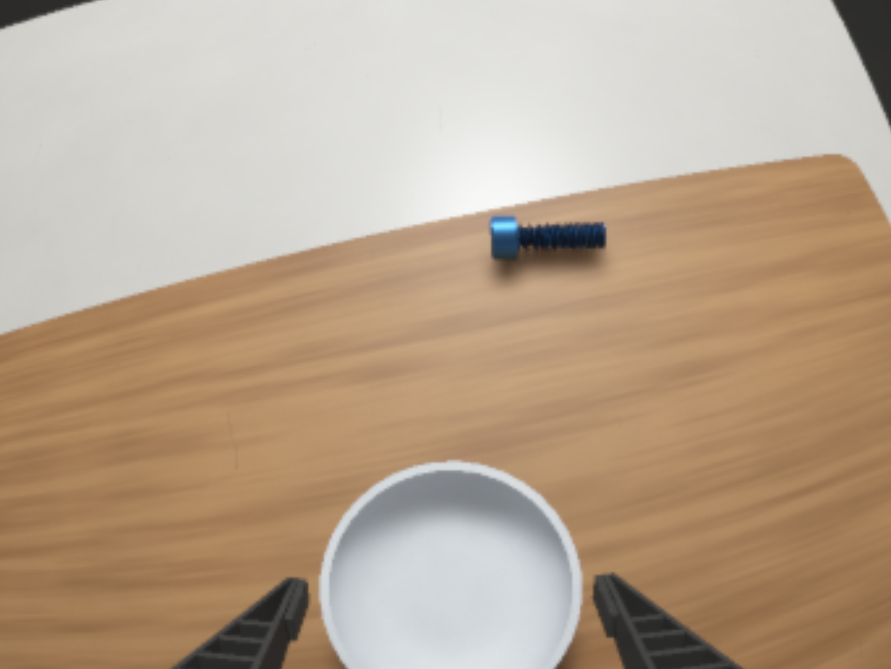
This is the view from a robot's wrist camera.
Using the gripper's own axes, the move from the fingertips to the bolt @ column 542, row 239 is 38 mm to the right, 83 mm up and 123 mm forward.
Using the gripper's own axes, the move from the fingertips to the spot at column 453, row 90 is 2 mm to the right, 159 mm up and 194 mm forward.
Using the gripper's own axes, the move from the fingertips to the spot at column 416, row 124 is 16 mm to the left, 139 mm up and 182 mm forward.
Measured against the claw, the spot at column 798, row 495 lies right.
